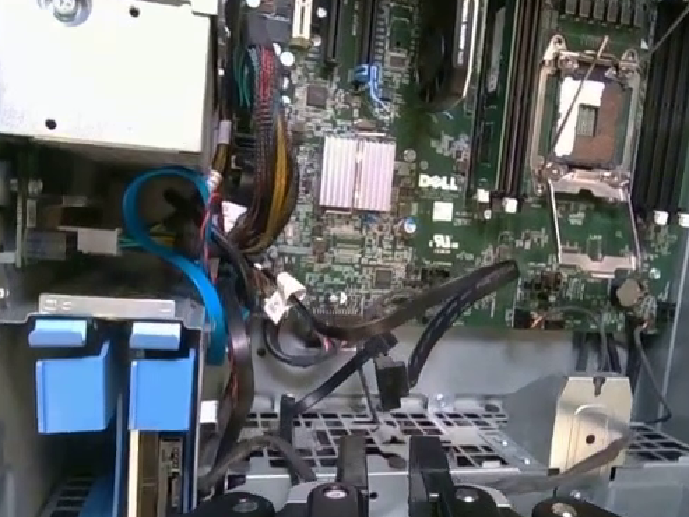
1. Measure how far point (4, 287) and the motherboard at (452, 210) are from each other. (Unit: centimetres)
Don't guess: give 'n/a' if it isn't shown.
25.4
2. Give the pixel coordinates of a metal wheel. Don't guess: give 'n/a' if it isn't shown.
n/a
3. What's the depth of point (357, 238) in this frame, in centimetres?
34.4
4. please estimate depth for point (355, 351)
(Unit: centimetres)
34.5
